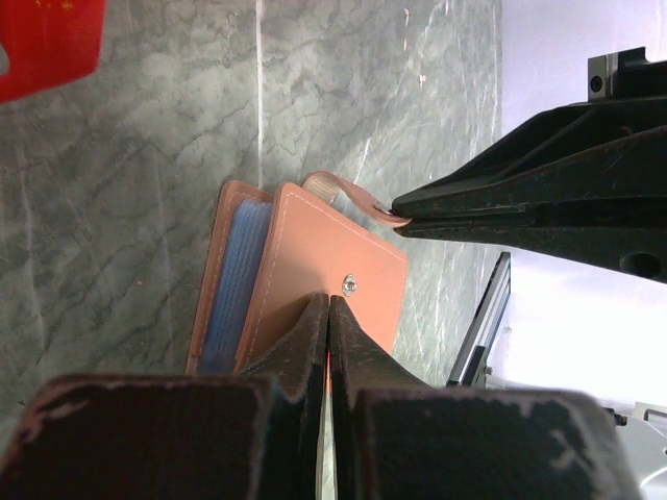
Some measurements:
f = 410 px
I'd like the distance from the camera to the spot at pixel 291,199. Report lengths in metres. 0.132
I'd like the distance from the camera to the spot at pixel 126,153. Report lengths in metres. 0.106
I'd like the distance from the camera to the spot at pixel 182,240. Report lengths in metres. 0.124
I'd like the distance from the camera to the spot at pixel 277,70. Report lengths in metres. 0.150
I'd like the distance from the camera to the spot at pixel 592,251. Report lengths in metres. 0.126
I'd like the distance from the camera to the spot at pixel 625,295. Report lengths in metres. 0.574
